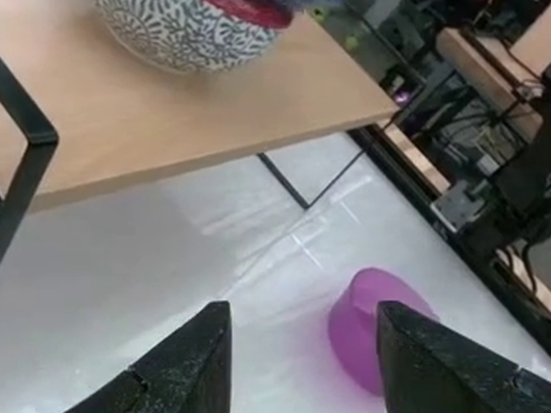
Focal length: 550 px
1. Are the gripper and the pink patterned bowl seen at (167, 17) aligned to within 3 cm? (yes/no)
no
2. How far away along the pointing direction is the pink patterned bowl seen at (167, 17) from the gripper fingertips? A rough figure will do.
around 7 in
